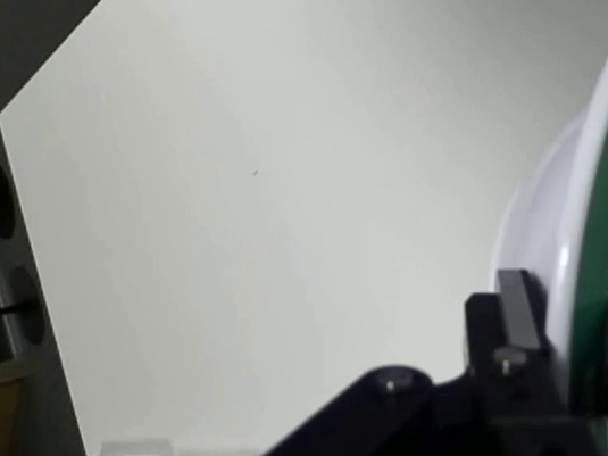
(1) From the camera's viewpoint, is the surface at 322,58 closer in than the surface at 143,187?
Solution: yes
(2) What is the depth value of the surface at 35,212 in m?
Solution: Its depth is about 1.088 m.
(3) What's the distance from my viewpoint to the surface at 283,156 in m?
Solution: Roughly 0.631 m from the viewpoint.
(4) Next, the distance between the surface at 178,395 and the surface at 35,212. Report lengths in m.
Solution: Straight line: 0.379 m.
(5) If you measured straight from the surface at 322,58 to the surface at 399,401 with a ruler, what would you get in m?
Solution: That's roughly 0.481 m.
(6) Need depth of the surface at 178,395 from the camera. Report lengths in m.
Solution: Around 0.851 m.
(7) the camera and the surface at 399,401 more than 0.18 m apart?
Solution: no
